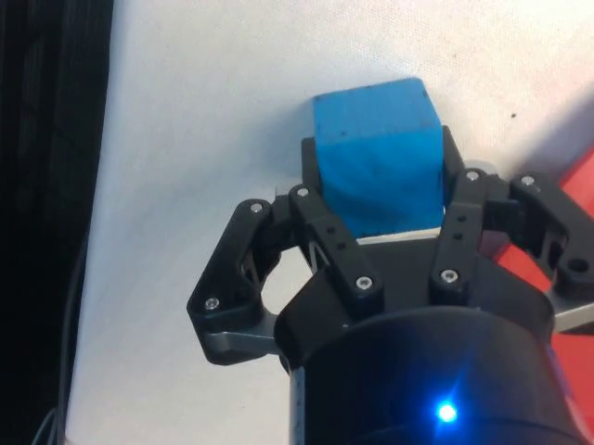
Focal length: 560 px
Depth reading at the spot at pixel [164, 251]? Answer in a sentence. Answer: The distance from the camera to the spot at pixel [164, 251] is 317 millimetres.
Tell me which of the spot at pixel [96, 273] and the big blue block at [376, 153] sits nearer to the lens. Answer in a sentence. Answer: Comparing the spot at pixel [96, 273] with the big blue block at [376, 153], the nearer to the camera is the big blue block at [376, 153].
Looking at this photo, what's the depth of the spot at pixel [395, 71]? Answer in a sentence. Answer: The spot at pixel [395, 71] sits 256 millimetres from the camera.
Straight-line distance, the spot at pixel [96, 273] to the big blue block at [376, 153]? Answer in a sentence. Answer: Between the spot at pixel [96, 273] and the big blue block at [376, 153], the distance is 192 millimetres.
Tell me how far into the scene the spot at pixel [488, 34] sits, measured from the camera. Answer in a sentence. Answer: The spot at pixel [488, 34] has a depth from the camera of 246 millimetres.
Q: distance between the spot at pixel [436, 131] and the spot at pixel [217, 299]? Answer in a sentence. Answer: In the real scene, the spot at pixel [436, 131] and the spot at pixel [217, 299] are separated by 106 millimetres, point to point.
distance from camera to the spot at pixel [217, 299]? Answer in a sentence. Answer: In camera coordinates, the spot at pixel [217, 299] has a depth of 157 millimetres.
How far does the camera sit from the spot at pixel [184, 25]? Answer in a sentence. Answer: From the viewpoint of this photo, the spot at pixel [184, 25] is 242 millimetres away.
